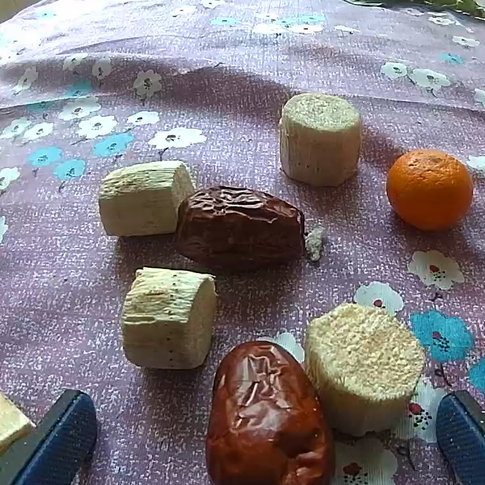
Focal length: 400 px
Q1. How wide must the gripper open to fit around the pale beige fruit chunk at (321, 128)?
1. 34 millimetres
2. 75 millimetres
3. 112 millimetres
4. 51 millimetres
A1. 1.

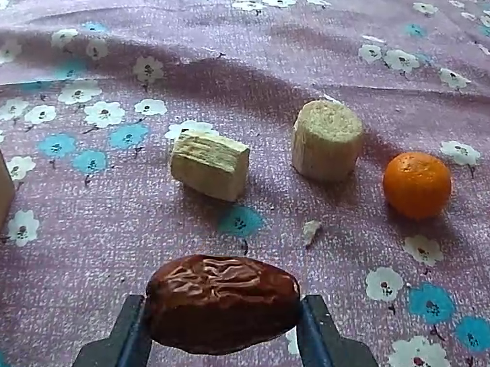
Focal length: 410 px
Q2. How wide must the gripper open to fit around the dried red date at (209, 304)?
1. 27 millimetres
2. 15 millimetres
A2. 1.

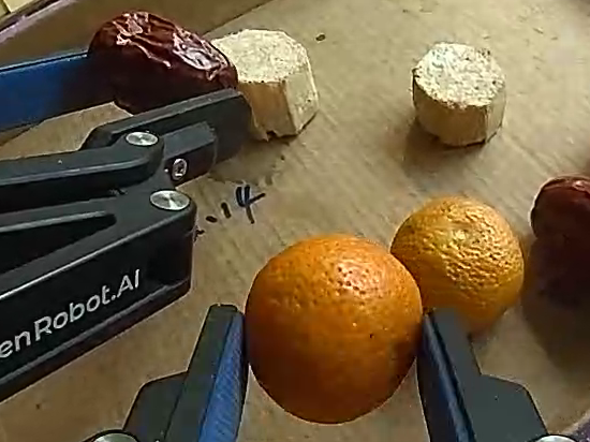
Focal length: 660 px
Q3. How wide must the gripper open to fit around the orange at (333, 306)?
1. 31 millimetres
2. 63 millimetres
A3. 1.

